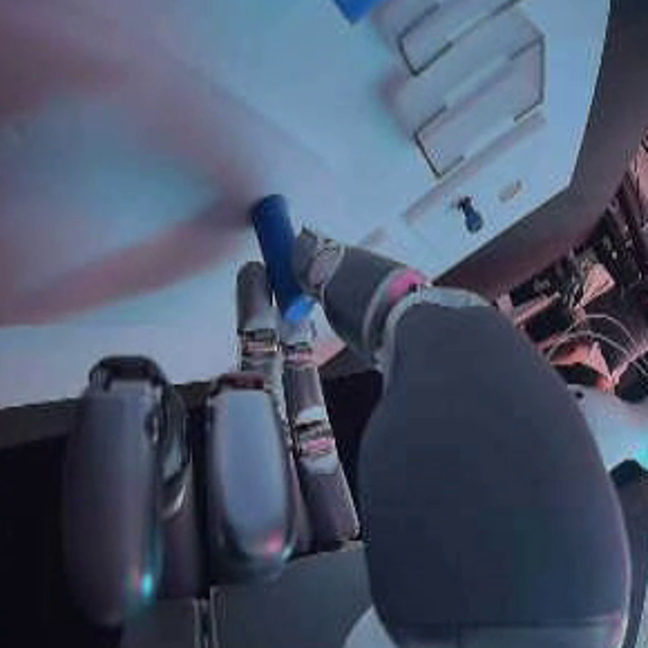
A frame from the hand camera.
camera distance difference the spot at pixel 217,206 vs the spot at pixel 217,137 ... 2.8 cm
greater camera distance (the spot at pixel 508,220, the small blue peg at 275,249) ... the spot at pixel 508,220
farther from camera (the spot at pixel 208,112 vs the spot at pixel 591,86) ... the spot at pixel 591,86
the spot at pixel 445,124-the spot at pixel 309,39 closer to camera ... the spot at pixel 309,39
